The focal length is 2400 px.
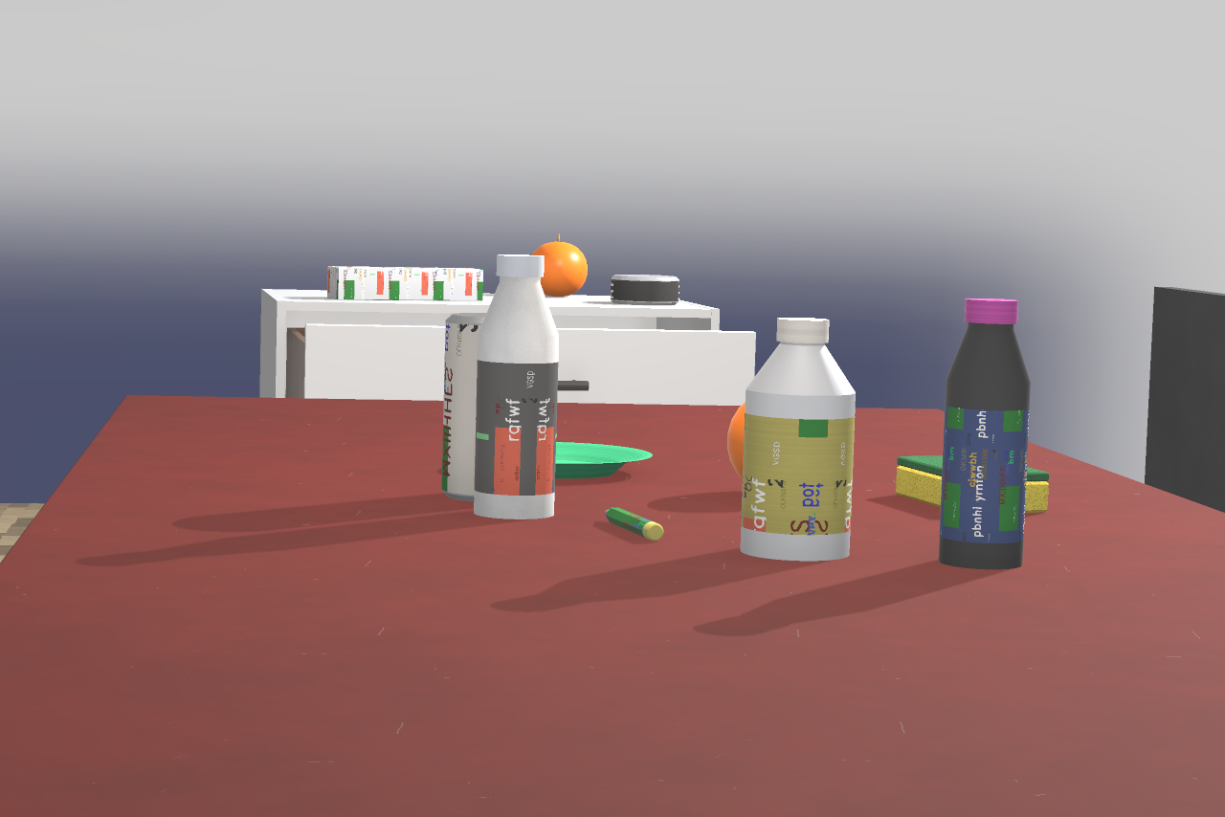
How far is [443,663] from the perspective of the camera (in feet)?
3.443

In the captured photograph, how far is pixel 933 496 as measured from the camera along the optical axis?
1.627 m

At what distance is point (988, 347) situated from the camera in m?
1.354

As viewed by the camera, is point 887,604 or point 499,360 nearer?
point 887,604

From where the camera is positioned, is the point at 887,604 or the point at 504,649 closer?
the point at 504,649

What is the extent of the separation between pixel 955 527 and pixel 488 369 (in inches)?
12.59

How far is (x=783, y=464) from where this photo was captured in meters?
1.366

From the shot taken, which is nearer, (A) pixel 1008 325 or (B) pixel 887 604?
(B) pixel 887 604

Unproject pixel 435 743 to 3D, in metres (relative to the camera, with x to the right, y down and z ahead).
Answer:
(-0.066, 0.126, 0.900)

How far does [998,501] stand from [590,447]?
1.692 ft

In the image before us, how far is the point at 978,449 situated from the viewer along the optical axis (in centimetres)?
135.3

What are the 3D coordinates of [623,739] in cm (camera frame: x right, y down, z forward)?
(0.4, 12.7, 91.5)

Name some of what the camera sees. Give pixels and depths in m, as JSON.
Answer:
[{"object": "pencil", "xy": [634, 523], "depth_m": 1.449}]

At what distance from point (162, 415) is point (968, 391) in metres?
0.936

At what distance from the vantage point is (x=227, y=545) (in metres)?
1.363

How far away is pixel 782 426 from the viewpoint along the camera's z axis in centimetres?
136.5

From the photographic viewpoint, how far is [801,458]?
4.476 feet

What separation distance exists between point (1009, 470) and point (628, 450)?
0.488 metres
